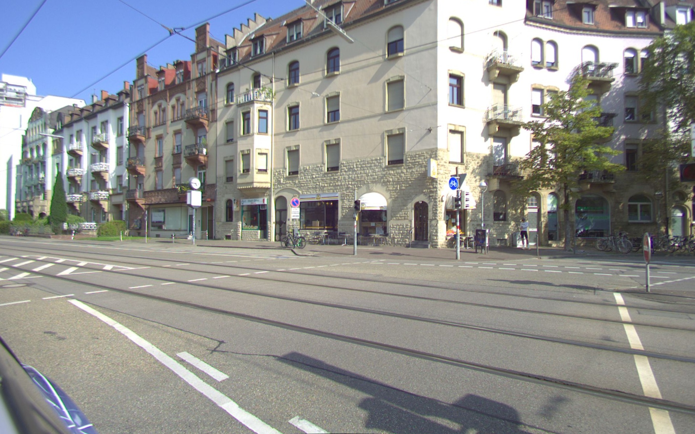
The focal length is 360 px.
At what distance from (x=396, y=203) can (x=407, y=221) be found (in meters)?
1.34

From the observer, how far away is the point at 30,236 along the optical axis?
43874 millimetres

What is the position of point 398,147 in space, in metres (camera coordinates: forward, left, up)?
(23.29, -3.64, 4.28)

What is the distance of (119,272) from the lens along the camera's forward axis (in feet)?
37.3

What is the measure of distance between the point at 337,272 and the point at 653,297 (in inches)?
301

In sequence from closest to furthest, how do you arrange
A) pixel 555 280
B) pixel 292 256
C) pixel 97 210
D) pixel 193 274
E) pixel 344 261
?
pixel 555 280, pixel 193 274, pixel 344 261, pixel 292 256, pixel 97 210

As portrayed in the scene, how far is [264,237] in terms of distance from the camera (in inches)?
1201

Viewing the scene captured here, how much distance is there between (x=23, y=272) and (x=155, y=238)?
2933cm

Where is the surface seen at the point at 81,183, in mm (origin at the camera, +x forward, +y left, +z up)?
(49484, 35692, 4319)

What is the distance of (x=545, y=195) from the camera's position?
24588 mm

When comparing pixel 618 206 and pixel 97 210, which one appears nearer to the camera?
pixel 618 206

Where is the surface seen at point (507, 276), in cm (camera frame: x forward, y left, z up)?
(1064, -486, -173)

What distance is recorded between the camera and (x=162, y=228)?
45.8 metres

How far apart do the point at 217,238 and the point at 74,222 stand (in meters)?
23.3

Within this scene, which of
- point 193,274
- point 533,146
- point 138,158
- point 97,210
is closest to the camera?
point 193,274

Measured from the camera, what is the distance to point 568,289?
8.06m

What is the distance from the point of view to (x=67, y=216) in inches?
1722

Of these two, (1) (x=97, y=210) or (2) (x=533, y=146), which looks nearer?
(2) (x=533, y=146)

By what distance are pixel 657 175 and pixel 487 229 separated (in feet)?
34.5

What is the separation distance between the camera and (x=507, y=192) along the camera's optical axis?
2382cm

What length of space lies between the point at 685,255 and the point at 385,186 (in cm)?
1692

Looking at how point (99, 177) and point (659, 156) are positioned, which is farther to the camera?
point (99, 177)

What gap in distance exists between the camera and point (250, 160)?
29170mm
